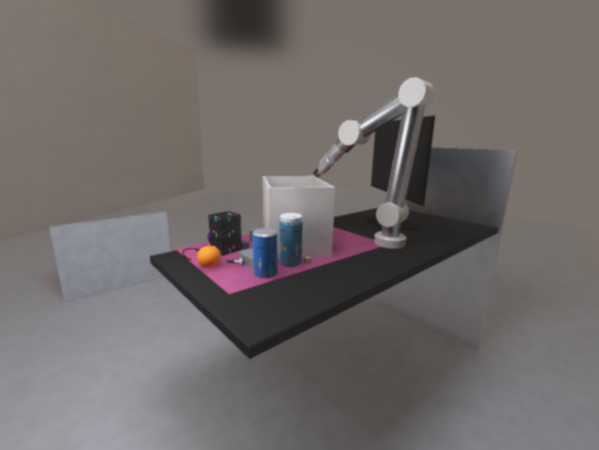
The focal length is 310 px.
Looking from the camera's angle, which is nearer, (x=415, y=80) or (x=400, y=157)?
(x=415, y=80)

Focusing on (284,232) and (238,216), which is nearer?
(284,232)

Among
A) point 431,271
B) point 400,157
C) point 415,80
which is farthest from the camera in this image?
point 431,271

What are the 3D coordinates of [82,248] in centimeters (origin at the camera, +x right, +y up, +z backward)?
(-133.2, -14.7, -191.4)

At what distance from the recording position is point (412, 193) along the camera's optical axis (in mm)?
1198

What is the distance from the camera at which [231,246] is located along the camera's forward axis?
39.22 inches

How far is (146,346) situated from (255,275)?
1046mm

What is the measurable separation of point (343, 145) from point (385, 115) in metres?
0.174

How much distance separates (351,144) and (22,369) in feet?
5.510

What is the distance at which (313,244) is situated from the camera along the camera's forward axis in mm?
973

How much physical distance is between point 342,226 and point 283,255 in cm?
51.6

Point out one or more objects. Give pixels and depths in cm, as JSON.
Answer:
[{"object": "can", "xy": [265, 253], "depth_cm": 80.3}, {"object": "box", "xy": [226, 232], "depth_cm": 97.0}, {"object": "jar", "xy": [290, 240], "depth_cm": 87.5}]

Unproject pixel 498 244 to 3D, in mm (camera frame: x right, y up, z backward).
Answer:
(886, -85, -1388)

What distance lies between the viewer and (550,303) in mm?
2004

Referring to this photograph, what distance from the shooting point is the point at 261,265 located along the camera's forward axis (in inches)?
31.98

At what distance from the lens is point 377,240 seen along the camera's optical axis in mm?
1092

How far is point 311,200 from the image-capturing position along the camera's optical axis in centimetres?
93.5

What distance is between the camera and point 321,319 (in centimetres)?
67.7
